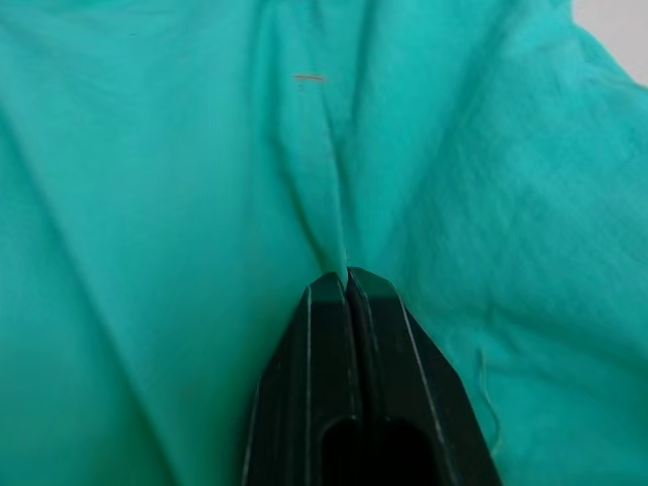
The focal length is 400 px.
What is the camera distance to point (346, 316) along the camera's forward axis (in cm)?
7.3

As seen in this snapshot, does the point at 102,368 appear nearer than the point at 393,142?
Yes

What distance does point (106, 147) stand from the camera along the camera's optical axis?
99mm

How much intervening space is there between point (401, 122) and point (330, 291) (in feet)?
0.18

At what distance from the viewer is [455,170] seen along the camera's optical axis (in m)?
0.10

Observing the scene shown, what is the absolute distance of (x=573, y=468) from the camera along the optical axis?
7.5 cm

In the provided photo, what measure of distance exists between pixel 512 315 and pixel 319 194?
0.05m

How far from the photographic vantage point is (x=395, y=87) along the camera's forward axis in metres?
0.11

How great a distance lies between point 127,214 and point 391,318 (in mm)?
64

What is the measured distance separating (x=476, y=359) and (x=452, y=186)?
4.2 cm

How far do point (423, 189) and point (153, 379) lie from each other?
7.5 centimetres

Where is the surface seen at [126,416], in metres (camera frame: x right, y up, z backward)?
(-0.037, -0.032, -0.074)

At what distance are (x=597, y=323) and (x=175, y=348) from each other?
85mm

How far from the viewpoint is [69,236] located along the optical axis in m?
0.09

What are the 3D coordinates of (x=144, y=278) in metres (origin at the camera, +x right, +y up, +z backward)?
(-0.038, -0.008, -0.086)

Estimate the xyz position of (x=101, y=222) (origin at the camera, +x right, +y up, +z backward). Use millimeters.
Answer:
(-50, 5, -89)

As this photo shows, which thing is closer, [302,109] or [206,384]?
[206,384]

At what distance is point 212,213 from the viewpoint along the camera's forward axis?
0.10 meters

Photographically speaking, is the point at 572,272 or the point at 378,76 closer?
the point at 572,272

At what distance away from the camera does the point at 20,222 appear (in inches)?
3.39

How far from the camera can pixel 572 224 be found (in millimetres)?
87
